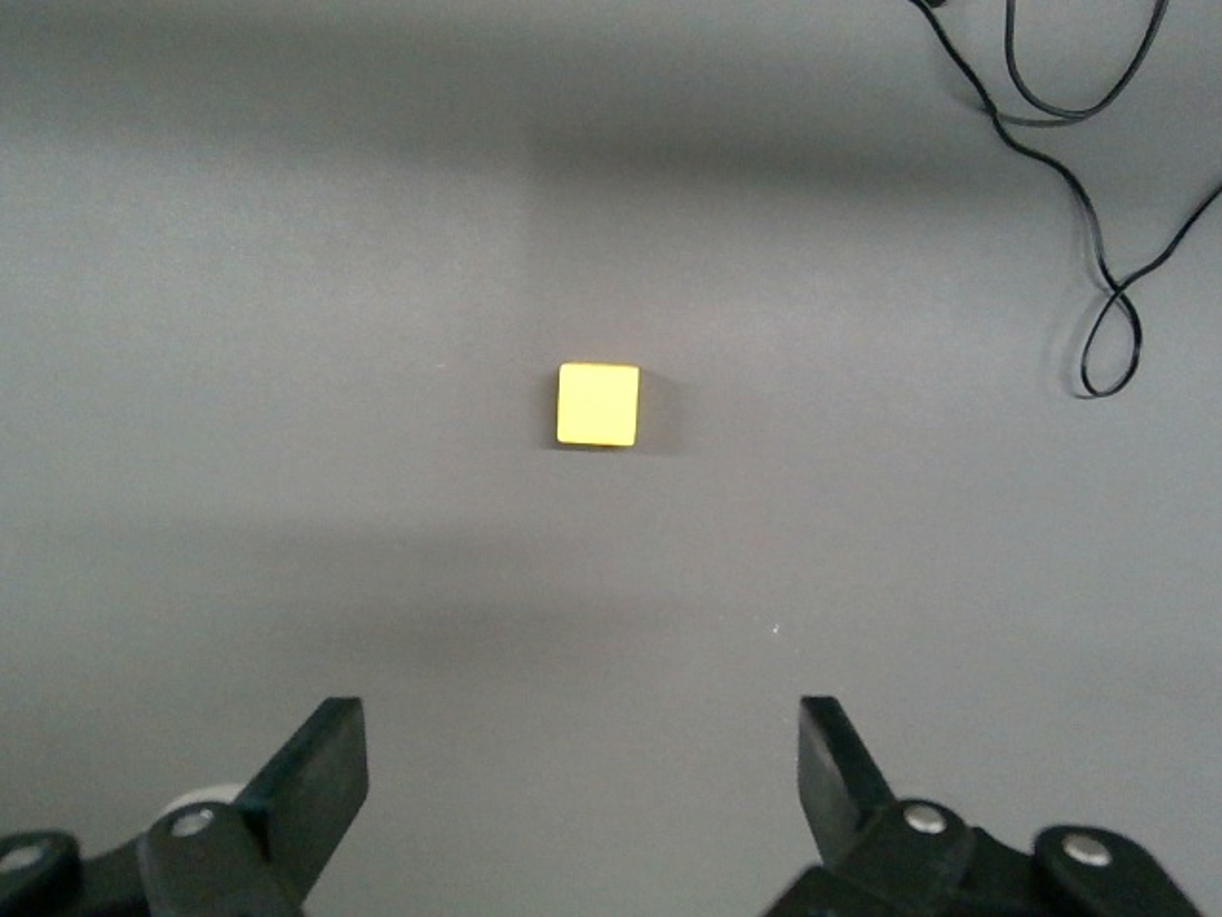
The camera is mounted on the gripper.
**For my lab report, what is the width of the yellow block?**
5.1 cm

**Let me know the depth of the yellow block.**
48.3 cm

